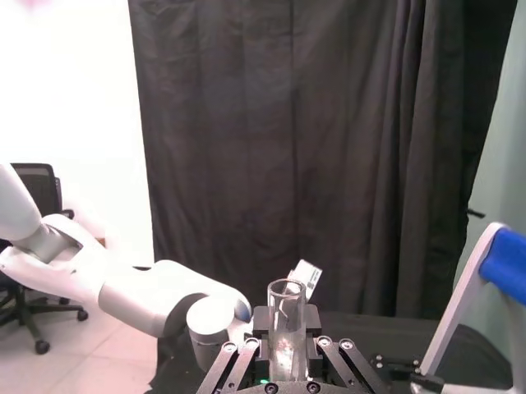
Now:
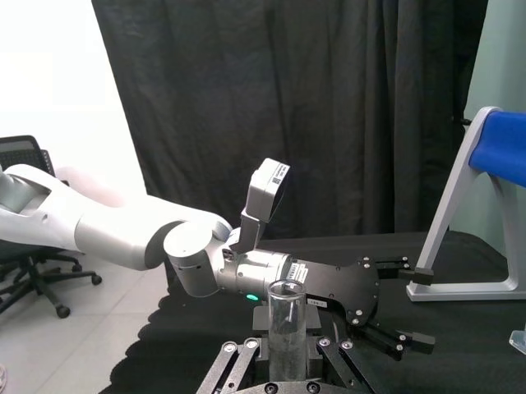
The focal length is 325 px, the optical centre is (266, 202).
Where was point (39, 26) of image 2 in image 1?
[78, 68]
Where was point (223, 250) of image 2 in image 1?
[246, 334]
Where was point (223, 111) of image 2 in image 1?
[240, 170]
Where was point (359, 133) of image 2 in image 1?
[368, 209]
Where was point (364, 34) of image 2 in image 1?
[380, 122]
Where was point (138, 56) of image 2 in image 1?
[167, 110]
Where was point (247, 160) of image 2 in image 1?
[255, 218]
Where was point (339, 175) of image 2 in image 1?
[344, 246]
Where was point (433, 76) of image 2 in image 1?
[443, 171]
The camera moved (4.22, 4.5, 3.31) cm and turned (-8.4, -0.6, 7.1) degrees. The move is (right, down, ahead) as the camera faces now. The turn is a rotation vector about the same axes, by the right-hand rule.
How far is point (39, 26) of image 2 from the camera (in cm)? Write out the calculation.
Match in image 1: (78, 68)
Lens distortion: small
Corrected for the turn = (78, 68) rotated by (8.4, 0.6, -7.1) degrees = (50, 36)
Parallax in x = 50 − 39 = 11 px
Pixels from centre = 50 − 266 = -216 px
Depth = (focal length × move right − pixels from centre × move ahead) / parallax = (325 × 4.22 − (-216) × 3.31) / 11 = (1371.5 − (-714.96)) / 11 = 2086.46 / 11 = 189.7 cm
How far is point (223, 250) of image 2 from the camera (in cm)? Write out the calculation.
Match in image 1: (246, 334)
Lens distortion: small
Corrected for the turn = (246, 334) rotated by (8.4, 0.6, -7.1) degrees = (263, 282)
Parallax in x = 263 − 223 = 40 px
Pixels from centre = 263 − 266 = -3 px
Depth = (focal length × move right − pixels from centre × move ahead) / parallax = (325 × 4.22 − (-3) × 3.31) / 40 = (1371.5 − (-9.93)) / 40 = 1381.43 / 40 = 34.5 cm
